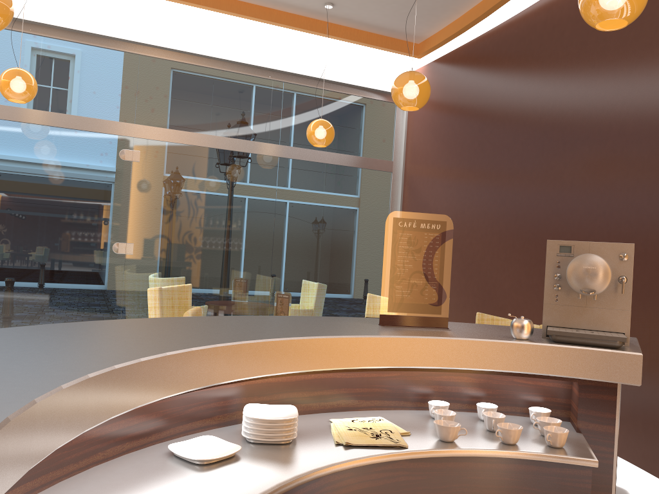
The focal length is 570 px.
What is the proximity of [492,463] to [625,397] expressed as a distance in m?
2.78

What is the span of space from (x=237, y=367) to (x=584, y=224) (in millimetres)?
3750

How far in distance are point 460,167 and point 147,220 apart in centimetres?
346

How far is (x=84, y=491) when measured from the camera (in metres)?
1.17

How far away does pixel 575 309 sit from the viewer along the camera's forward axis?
6.35 feet

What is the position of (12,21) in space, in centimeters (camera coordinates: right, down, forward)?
(-315, -224, 567)

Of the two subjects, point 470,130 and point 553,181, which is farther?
point 470,130

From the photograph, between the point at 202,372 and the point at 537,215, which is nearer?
the point at 202,372

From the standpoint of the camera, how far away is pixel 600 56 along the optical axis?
4.39 meters

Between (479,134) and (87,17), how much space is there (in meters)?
4.22

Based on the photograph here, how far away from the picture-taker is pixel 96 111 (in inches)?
236

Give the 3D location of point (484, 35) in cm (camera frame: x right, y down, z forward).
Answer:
(163, -222, 598)

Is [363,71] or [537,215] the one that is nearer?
[537,215]

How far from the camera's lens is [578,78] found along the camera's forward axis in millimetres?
4624

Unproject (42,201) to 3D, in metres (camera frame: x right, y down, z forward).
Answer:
(-2.91, -0.46, 5.79)

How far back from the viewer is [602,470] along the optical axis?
5.93 feet

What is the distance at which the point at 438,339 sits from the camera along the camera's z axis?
1810 mm

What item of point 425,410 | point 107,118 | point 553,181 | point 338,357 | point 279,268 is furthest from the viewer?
point 279,268

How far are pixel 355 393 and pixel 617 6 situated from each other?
2081 mm

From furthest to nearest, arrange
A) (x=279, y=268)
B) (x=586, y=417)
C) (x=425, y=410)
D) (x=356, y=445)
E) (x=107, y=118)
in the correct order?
(x=279, y=268), (x=107, y=118), (x=425, y=410), (x=586, y=417), (x=356, y=445)

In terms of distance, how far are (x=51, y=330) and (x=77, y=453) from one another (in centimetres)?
35

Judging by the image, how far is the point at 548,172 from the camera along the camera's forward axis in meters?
4.91

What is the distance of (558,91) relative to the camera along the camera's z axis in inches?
191
